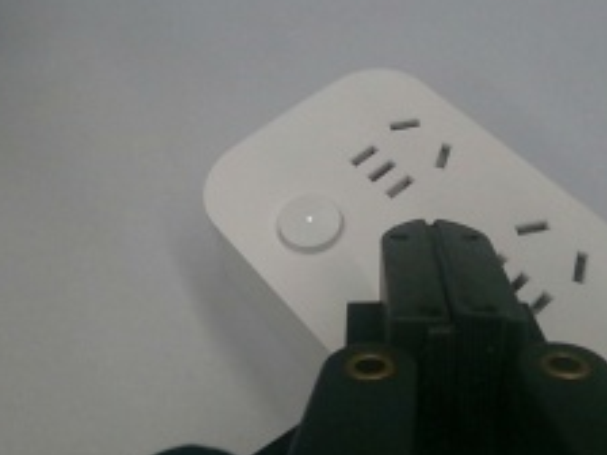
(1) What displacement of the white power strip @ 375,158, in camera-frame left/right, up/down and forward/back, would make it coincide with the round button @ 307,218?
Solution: left: 0.016 meters, down: 0.015 meters and back: 0.011 meters
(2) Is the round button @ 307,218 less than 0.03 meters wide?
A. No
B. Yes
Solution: B
